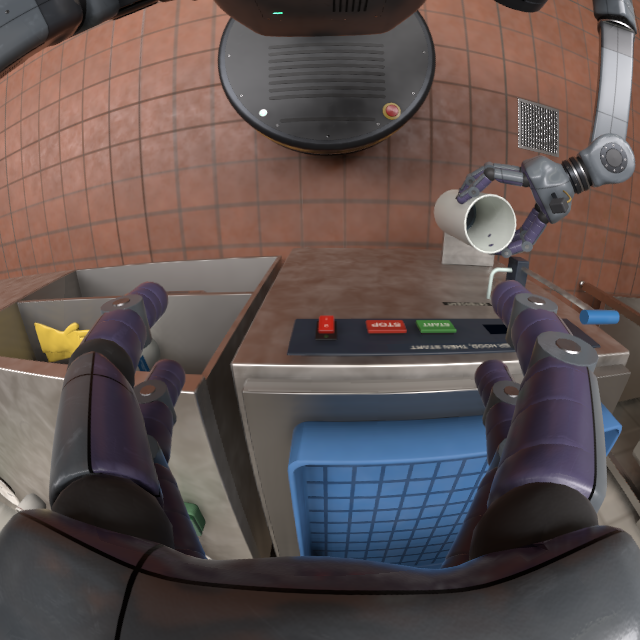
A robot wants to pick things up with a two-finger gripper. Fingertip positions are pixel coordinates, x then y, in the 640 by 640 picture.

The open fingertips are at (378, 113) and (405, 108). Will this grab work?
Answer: Yes

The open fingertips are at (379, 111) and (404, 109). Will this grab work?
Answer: Yes

